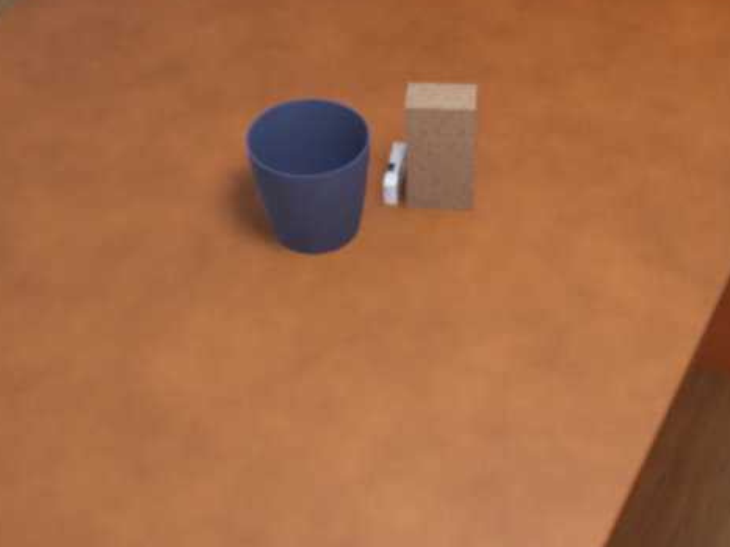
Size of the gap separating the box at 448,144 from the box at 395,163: 0.6 cm
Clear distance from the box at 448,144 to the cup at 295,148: 2.8 cm
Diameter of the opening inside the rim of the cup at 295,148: 9.1 cm
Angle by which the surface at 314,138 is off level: 83°
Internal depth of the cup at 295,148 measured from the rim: 8.6 cm
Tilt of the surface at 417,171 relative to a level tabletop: 90°
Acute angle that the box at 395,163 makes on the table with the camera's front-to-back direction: 13°
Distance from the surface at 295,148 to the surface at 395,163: 8.4 cm
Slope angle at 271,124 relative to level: 86°
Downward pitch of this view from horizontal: 45°
